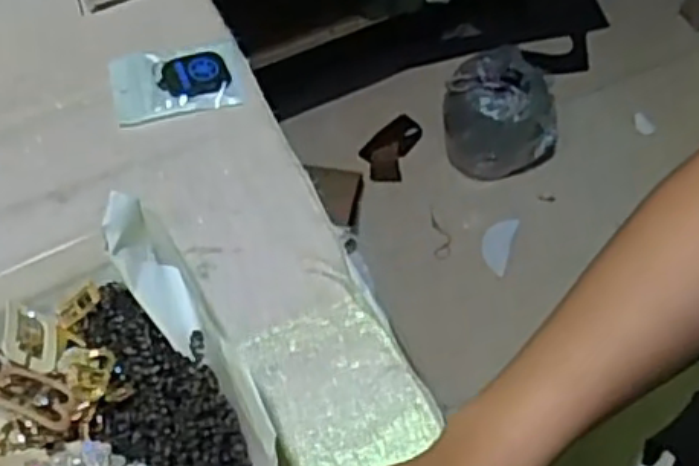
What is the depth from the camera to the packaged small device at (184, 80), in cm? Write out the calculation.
Edge pixels: (112, 95), (239, 70)
True size across the view: about 9.9 cm
Size in pixels = sqrt((239 - 112)^2 + (95 - 70)^2) = 129 px
Focal length: about 890 px
Depth = focal length * true size / size in pixels = 890 * 9.9 / 129 = 68.3 cm
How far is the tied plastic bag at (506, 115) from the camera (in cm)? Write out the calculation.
Edge pixels: (499, 47), (499, 180)
True size across the view: about 21.4 cm
Size in pixels = 180 - 47 = 133 px
Depth = focal length * true size / size in pixels = 890 * 21.4 / 133 = 143.2 cm
